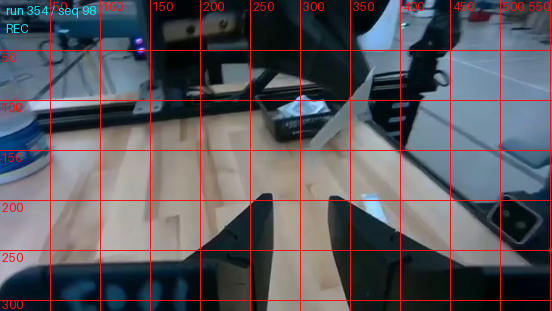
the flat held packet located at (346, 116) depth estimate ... 17 centimeters
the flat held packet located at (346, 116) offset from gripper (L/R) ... 3 centimeters to the right
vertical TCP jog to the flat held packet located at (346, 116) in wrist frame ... 2 centimeters up
